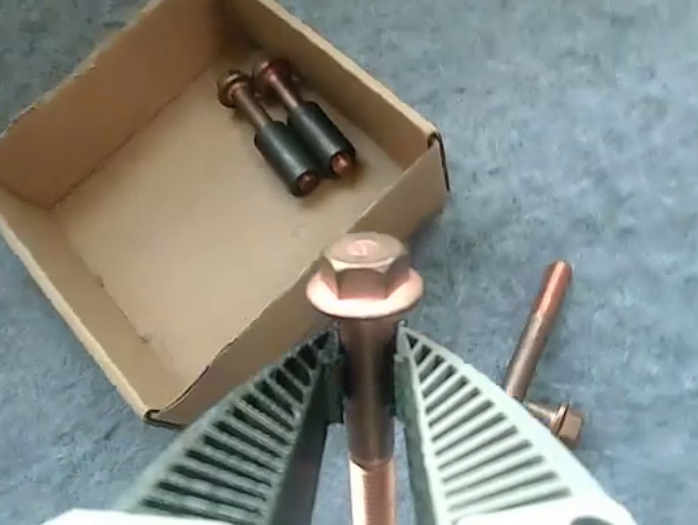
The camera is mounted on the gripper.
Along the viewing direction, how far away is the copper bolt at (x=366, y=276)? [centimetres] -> 10.2 centimetres
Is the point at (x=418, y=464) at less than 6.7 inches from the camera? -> yes
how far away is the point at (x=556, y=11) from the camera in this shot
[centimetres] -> 29.7 centimetres
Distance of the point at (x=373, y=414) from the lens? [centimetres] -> 12.0 centimetres
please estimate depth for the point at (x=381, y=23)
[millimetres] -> 318 millimetres
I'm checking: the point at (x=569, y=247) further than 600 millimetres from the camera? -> no
